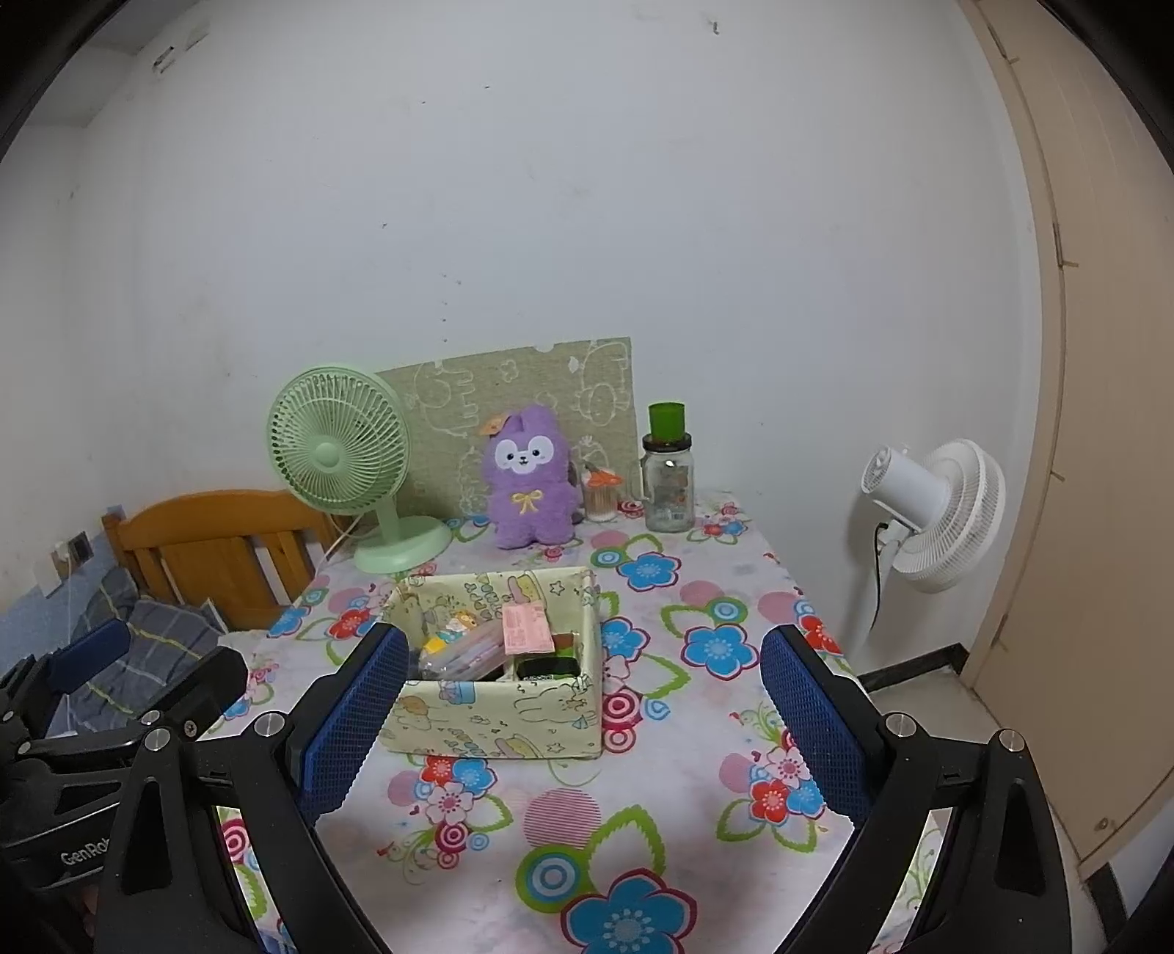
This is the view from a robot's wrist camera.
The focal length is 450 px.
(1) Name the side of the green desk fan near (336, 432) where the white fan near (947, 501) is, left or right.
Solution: right
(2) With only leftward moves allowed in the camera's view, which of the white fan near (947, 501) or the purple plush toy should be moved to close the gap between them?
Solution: the white fan
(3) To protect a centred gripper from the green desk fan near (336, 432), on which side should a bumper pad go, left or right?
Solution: left
